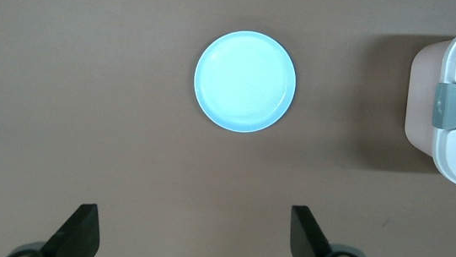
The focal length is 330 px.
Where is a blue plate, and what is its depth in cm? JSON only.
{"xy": [244, 77], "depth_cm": 60.9}
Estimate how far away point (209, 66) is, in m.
0.606
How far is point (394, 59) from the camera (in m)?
0.600
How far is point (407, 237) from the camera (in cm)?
63.9
